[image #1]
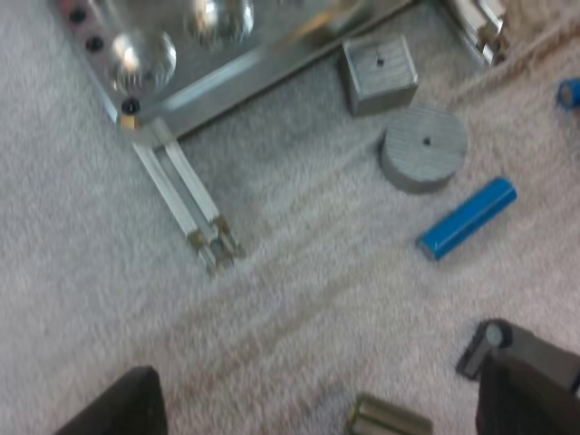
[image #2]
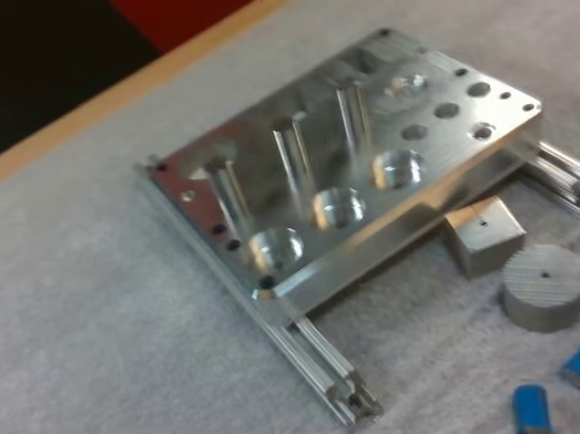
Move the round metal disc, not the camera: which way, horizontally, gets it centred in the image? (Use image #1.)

left

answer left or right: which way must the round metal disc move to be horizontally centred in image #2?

left

